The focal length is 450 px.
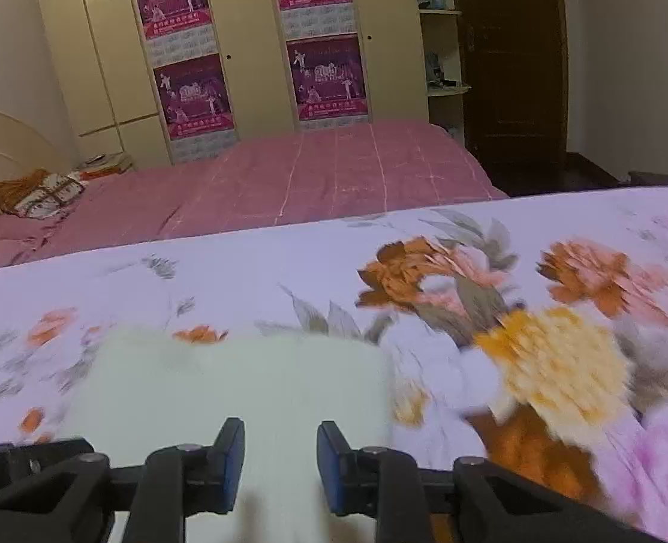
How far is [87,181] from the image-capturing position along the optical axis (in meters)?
1.929

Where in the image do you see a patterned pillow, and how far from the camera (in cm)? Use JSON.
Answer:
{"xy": [42, 191], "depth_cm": 169.0}

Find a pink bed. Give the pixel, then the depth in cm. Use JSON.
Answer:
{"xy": [291, 182], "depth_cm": 140.0}

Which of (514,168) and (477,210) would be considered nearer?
(477,210)

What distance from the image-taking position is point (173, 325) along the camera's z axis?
14.20 inches

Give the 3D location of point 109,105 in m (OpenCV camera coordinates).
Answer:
(-1.291, -1.032, 2.287)

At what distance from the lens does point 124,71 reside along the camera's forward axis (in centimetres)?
220.1

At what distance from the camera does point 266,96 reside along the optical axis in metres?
2.361

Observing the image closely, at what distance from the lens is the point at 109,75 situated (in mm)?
2198

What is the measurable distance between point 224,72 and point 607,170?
2.545 m

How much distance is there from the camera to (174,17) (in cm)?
207.5

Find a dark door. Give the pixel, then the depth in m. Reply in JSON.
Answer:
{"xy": [513, 38], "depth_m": 2.603}

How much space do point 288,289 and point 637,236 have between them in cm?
36.7

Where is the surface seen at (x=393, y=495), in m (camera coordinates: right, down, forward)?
(0.012, 0.041, 0.075)

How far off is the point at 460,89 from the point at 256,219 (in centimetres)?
202.4

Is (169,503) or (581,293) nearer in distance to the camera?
(169,503)

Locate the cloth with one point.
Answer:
(231, 386)

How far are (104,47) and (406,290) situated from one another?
2.585 metres

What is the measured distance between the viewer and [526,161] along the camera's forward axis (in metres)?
2.957

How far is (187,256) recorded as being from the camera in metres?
0.461

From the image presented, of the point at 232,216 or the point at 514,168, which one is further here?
the point at 514,168
